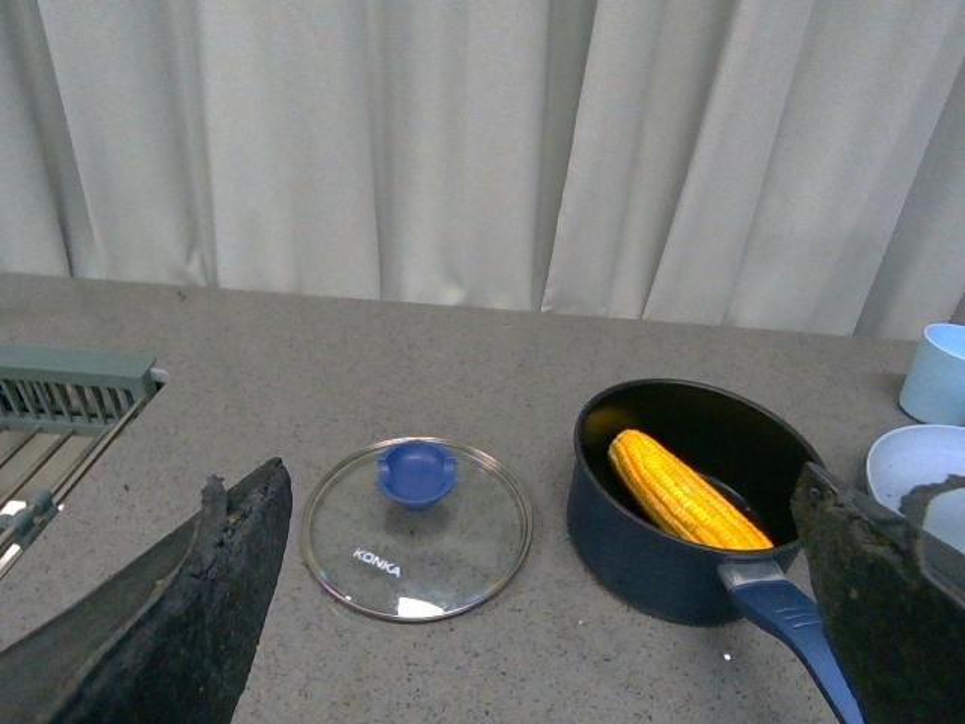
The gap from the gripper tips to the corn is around 0.33 m.
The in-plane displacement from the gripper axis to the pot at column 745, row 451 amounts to 0.19 m right and 0.22 m down.
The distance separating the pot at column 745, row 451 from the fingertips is 0.41 m.
